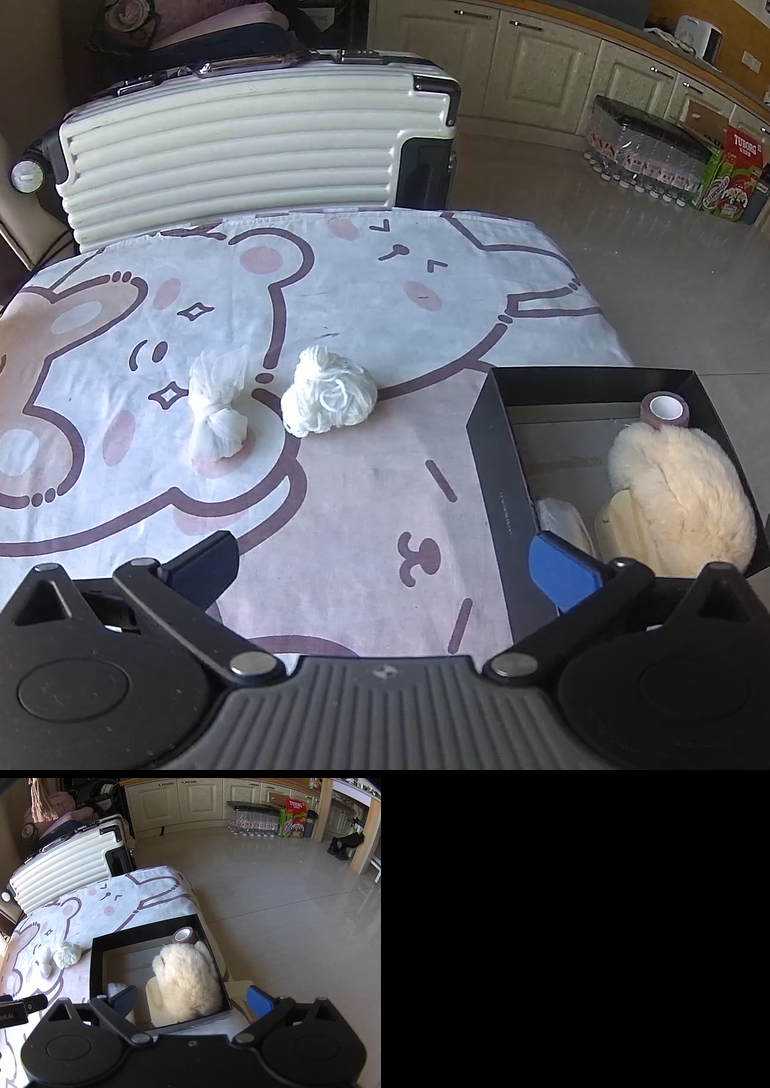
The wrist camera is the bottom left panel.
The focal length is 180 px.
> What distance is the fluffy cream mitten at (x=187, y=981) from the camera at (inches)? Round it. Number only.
9
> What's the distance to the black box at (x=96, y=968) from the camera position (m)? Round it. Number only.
0.27
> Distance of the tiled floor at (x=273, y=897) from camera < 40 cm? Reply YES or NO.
NO.
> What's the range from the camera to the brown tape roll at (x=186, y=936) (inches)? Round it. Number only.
12
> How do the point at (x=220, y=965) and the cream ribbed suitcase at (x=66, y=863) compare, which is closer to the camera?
point at (x=220, y=965)
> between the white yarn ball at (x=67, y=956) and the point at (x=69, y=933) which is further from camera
point at (x=69, y=933)
